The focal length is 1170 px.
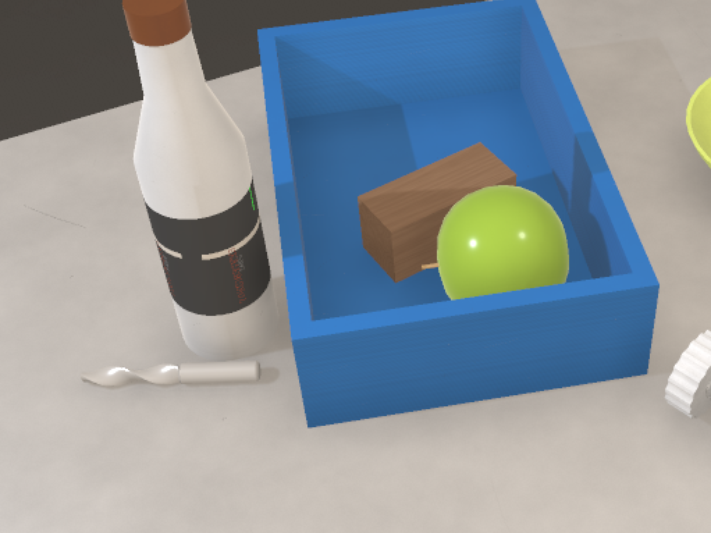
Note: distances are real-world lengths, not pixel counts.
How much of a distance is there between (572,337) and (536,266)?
0.045 metres

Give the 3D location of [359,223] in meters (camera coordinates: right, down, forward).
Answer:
(0.003, -0.029, 0.784)

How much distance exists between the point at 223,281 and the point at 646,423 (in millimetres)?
252

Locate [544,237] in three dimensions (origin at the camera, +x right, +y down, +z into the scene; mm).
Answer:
(107, -17, 655)

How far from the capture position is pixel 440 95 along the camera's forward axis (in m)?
0.873

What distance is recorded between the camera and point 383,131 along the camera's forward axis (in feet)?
2.798

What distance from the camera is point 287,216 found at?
686 mm

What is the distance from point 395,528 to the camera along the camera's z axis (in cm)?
61.5

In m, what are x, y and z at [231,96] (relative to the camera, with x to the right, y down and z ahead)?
(-0.095, -0.130, 0.903)

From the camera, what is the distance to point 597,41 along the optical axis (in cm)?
91.9

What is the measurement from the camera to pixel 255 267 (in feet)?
2.212

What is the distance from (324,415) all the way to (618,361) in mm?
171

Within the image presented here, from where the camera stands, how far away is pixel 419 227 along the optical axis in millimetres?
720

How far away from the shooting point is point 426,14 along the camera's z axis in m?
0.828

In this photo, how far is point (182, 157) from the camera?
60.7cm

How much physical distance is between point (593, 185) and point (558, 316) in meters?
0.103
